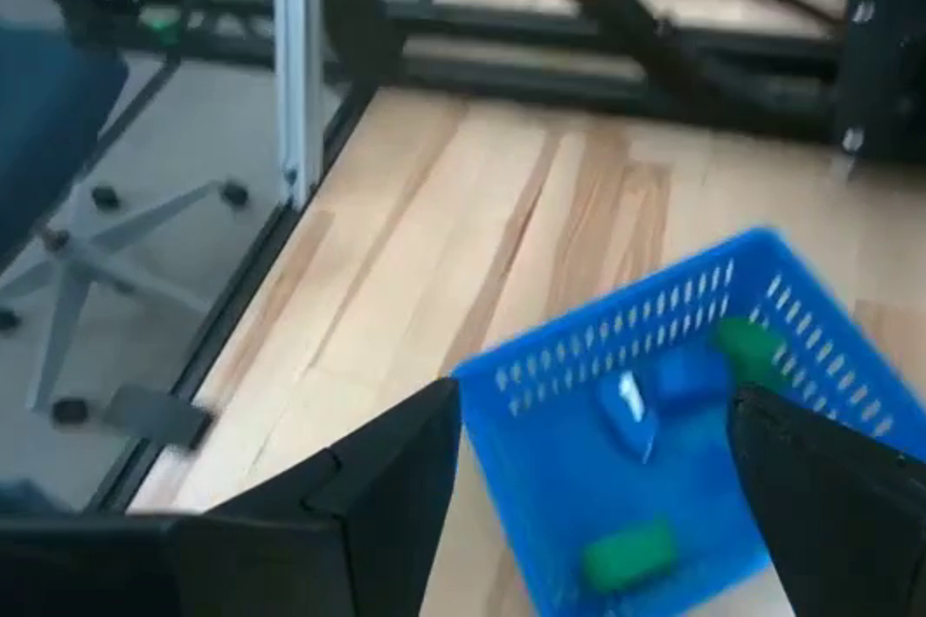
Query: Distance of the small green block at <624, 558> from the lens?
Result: Approx. 8.3 inches
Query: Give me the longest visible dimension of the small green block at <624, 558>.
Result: Approx. 1.4 inches
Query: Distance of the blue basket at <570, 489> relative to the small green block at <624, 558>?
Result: Approx. 1.9 inches
